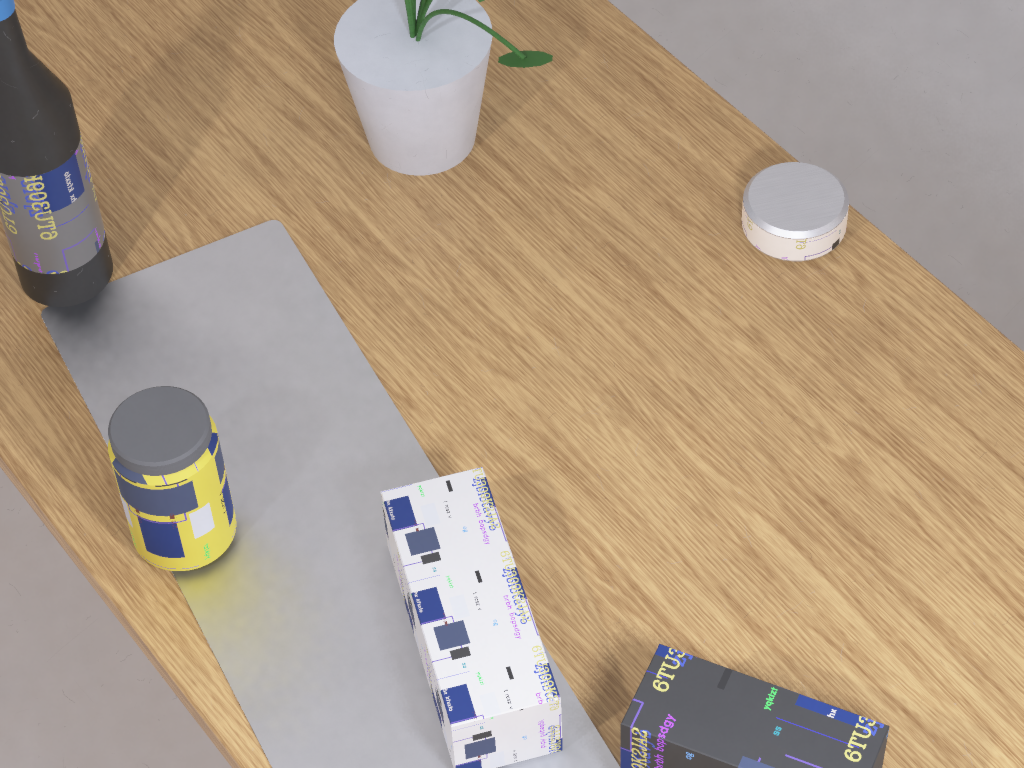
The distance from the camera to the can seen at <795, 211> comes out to 1.9 m.
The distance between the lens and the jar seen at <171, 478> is 1.6 m.
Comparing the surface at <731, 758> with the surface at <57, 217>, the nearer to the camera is the surface at <731, 758>.
